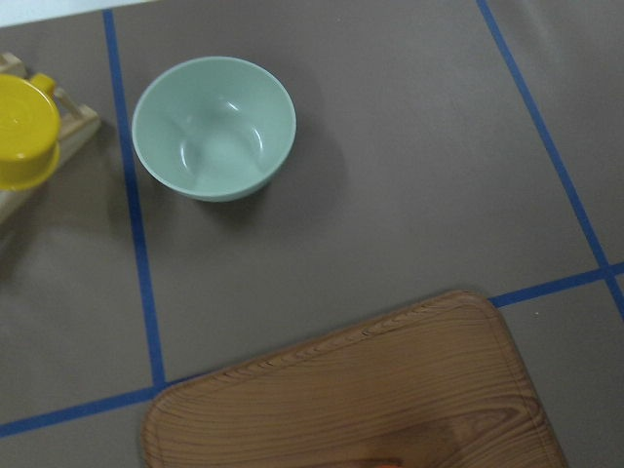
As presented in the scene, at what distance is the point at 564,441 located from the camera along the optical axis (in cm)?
36.0

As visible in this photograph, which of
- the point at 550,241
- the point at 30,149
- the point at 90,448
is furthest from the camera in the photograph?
the point at 550,241

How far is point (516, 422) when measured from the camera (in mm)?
359

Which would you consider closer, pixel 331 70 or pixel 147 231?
pixel 147 231

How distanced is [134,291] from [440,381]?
0.27 m

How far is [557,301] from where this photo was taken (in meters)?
0.40

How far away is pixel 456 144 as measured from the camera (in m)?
0.44

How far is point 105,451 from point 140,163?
0.811 ft

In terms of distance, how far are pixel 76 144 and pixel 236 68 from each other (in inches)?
6.48

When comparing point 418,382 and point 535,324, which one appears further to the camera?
point 535,324

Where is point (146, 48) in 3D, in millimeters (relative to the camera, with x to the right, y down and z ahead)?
(-172, -195, 469)

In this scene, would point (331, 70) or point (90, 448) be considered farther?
point (331, 70)

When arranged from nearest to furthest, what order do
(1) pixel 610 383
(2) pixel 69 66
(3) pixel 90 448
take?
(3) pixel 90 448 → (1) pixel 610 383 → (2) pixel 69 66

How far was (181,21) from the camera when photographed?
1.580 ft

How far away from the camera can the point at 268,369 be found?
0.36 metres

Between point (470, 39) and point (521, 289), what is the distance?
0.27 m

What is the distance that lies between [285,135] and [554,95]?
29.0 centimetres

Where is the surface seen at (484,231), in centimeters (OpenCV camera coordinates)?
(15.7, -0.5, 41.5)

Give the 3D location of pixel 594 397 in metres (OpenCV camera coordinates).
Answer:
(0.231, 0.132, 0.370)

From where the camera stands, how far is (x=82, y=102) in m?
0.44

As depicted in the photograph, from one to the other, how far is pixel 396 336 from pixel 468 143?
20.5 cm

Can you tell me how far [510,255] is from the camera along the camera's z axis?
408 mm

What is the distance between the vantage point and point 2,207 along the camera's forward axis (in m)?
0.39
